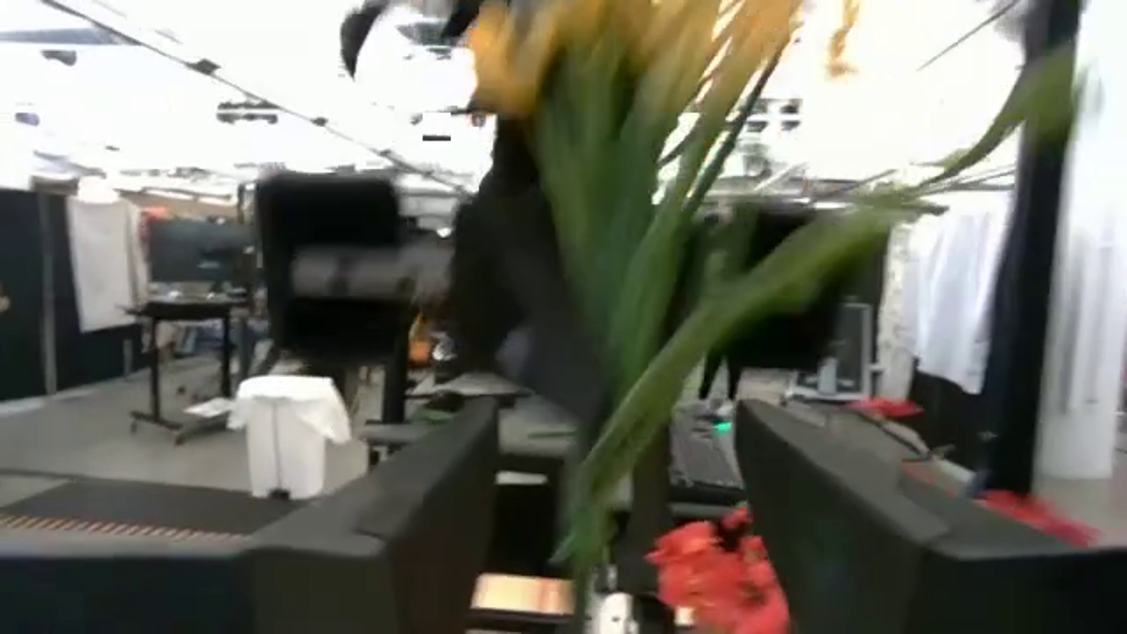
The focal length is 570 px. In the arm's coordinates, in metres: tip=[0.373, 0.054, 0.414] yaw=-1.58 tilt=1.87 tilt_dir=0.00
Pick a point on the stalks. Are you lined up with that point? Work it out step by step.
Stalks: at (615, 353)
Going straight down, the gripper lands at: (621, 421)
Offset right in the picture ≈ -0.001 m
Offset up in the picture ≈ 0.014 m
Picture right, in the arm's axes = (cos(yaw), sin(yaw)) = (cos(-1.58), sin(-1.58)) = (-0.009, -1.000)
Picture up, in the arm's axes = (-sin(yaw), cos(yaw)) = (1.000, -0.009)
Move = offset right · picture right + offset up · picture up = -0.001 · (-0.009, -1.000) + 0.014 · (1.000, -0.009) = (0.014, 0.001) m
Target = tip + move = (0.373, 0.054) + (0.014, 0.001) = (0.387, 0.055) m
Length of the move = √(0.014² + 0.001²) = 0.014 m
Lined up (within 0.02 m)? 0.014 < 0.02, so yes
